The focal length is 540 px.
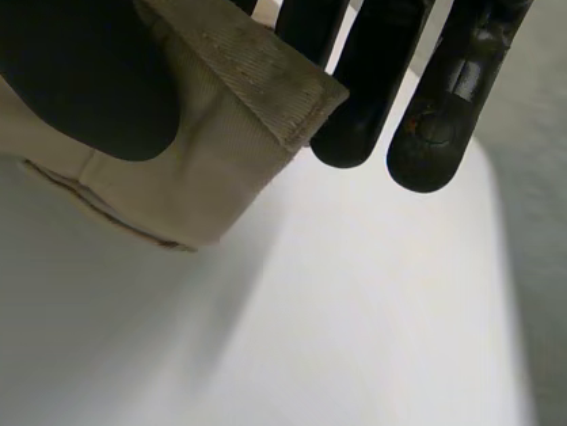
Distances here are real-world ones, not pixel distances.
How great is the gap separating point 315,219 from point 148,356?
0.15 m

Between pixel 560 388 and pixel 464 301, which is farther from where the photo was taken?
pixel 560 388

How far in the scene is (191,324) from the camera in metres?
0.22

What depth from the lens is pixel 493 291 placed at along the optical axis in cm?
49.3

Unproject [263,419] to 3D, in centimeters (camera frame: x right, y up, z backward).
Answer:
(-0.9, -8.8, -23.4)

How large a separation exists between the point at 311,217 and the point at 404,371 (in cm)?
10.7

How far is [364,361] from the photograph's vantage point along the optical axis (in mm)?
304

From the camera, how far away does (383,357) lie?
12.56 inches

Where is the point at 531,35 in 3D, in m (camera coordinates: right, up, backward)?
(0.281, 0.201, -0.604)

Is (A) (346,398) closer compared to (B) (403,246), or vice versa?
(A) (346,398)

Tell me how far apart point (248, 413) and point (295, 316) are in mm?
59

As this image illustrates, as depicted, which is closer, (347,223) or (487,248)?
(347,223)

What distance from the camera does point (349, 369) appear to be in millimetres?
290

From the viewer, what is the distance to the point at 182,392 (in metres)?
0.21

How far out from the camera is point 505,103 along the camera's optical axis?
653 millimetres

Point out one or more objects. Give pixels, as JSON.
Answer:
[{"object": "shorts", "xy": [221, 113]}]

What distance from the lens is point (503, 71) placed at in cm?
63.2

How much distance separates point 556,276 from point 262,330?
637 millimetres
